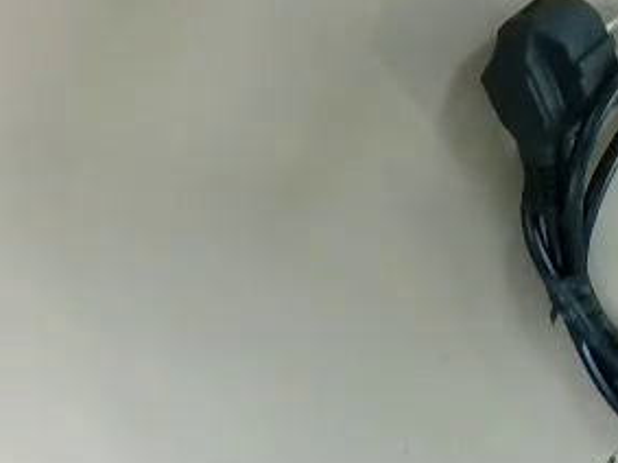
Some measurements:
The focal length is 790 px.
The true width of the plug at column 551, row 55 is 3.4 centimeters.
The camera sees the plug at column 551, row 55 at a depth of 22.8 centimeters.
